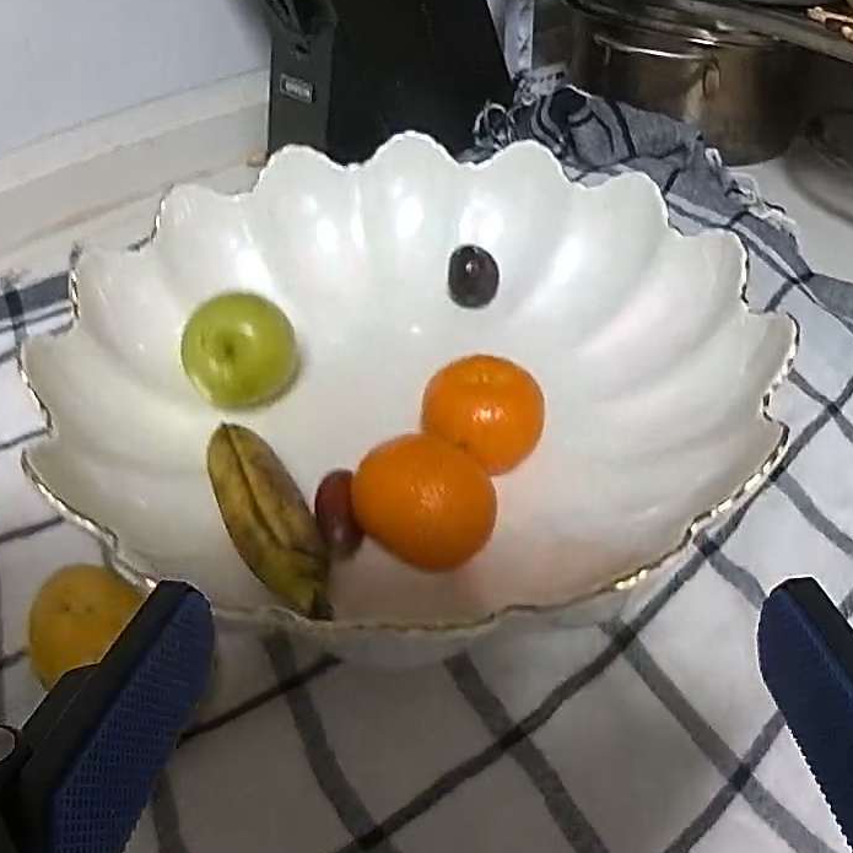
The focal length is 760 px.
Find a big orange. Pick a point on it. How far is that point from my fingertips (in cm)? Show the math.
Where the fingertips would meet: at (491, 583), depth ≈ 12.9 cm
Big orange: at (422, 497), depth ≈ 23.5 cm
Forward = object depth - fingertip depth = 23.5 - 12.9 = 10.6 cm
Right of the fingertips ≈ -2.1 cm
Down from the fingertips ≈ 0.2 cm
Distance = √(forward² + right² + down²) = √(10.6² + (-2.1)² + 0.2²) = 10.8 cm
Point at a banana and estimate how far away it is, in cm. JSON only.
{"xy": [265, 514], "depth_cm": 23.0}
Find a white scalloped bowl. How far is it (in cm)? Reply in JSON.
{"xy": [641, 343], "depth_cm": 33.0}
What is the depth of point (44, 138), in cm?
43.6
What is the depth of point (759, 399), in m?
0.249
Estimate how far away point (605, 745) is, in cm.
21.0
